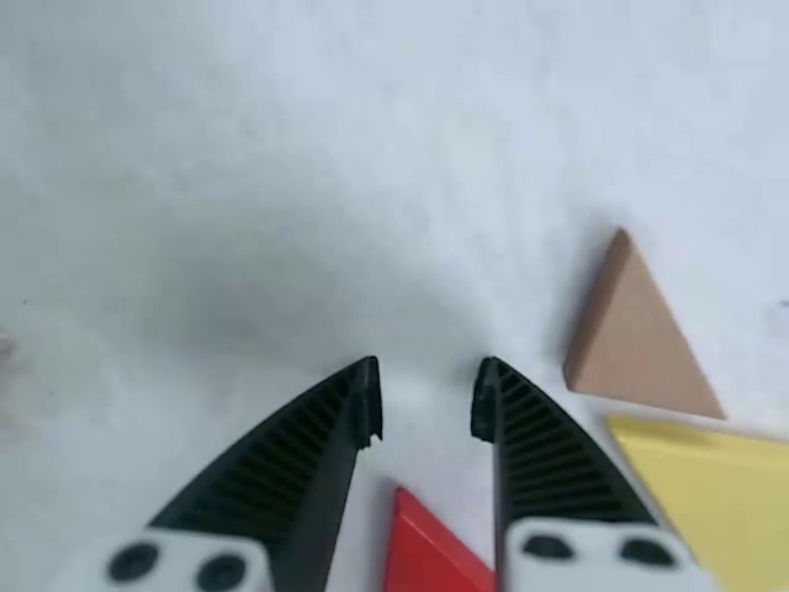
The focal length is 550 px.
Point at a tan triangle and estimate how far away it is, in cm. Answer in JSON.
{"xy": [635, 334], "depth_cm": 10.6}
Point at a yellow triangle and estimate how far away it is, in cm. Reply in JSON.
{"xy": [715, 481], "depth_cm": 12.2}
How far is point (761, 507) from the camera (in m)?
0.12
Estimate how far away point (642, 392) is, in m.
0.11
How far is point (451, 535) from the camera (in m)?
0.14
